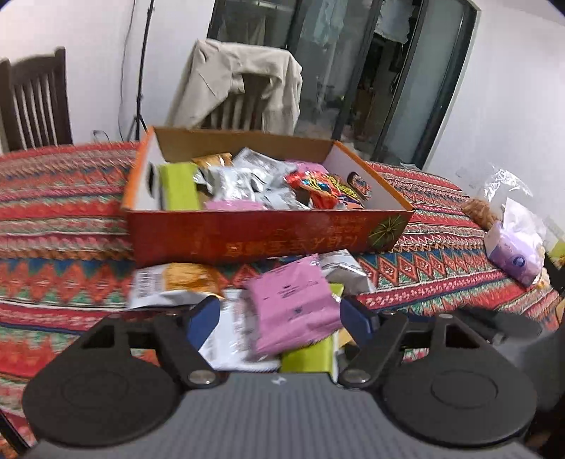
**Question:** Locate the shallow red cardboard box and estimate the distance from the camera (centimetres).
**Answer:** (261, 233), 24.4 centimetres

**Question:** Guess how far the surface at (442, 96) is from the lens.
**Answer:** approx. 198.6 centimetres

**Question:** Point to a pink flat snack packet, then give the depth in centimetres.
**Answer:** (292, 304), 18.9 centimetres

**Question:** What's the distance from my viewpoint to the striped red patterned tablecloth at (63, 197)?
**Answer:** approx. 27.5 centimetres

**Question:** What's the depth to the red-and-yellow wrapper at (324, 186)?
**Answer:** approx. 38.9 centimetres

